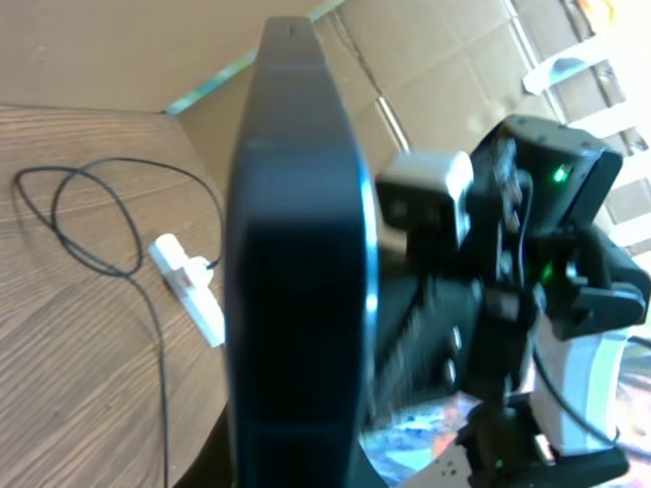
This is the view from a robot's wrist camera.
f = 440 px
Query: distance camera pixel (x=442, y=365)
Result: 0.220 m
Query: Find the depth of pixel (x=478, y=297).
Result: 0.233 m
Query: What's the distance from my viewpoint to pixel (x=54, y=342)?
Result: 0.466 m
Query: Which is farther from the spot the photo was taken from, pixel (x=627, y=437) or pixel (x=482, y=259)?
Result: Pixel (x=627, y=437)
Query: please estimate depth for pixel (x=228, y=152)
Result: 1.073 m
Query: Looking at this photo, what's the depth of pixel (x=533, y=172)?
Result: 0.256 m
